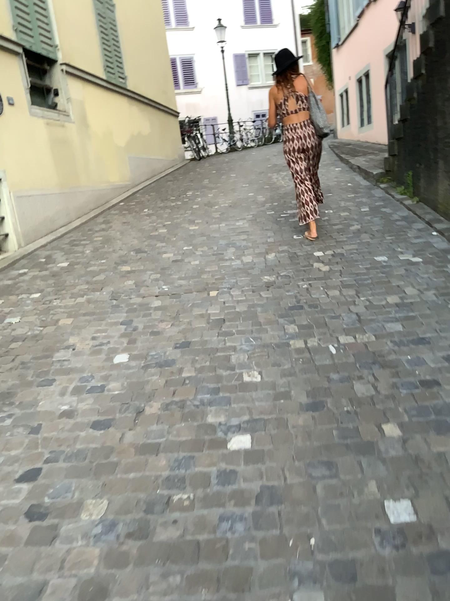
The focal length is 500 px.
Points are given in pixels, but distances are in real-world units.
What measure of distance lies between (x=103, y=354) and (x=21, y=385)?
46 centimetres

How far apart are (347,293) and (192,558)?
2192 millimetres

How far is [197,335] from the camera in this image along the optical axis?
301cm

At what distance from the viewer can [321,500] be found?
5.62 ft

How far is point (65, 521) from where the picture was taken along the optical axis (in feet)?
5.68

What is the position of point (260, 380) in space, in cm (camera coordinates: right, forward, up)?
(18, 248, -43)

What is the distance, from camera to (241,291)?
3.61m

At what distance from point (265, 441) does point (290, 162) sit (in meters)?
3.20

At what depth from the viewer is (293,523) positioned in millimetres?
1634

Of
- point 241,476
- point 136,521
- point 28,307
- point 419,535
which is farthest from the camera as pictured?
point 28,307

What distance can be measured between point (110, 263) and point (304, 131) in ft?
7.01

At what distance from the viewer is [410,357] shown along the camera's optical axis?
8.28 feet

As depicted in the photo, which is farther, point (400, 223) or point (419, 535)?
point (400, 223)

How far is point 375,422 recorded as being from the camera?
207cm

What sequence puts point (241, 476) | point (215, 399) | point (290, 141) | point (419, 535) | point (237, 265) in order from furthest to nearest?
point (290, 141)
point (237, 265)
point (215, 399)
point (241, 476)
point (419, 535)

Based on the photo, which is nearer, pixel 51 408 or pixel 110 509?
pixel 110 509

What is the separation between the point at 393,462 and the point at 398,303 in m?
1.47

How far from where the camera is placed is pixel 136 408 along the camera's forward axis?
2.34 meters

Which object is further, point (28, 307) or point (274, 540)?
point (28, 307)

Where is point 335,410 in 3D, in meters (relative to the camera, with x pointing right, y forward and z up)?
(0.48, 2.18, -0.51)

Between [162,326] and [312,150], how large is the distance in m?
2.42

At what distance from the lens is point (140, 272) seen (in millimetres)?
4250

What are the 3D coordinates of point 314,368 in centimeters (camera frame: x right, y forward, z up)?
(45, 252, -38)
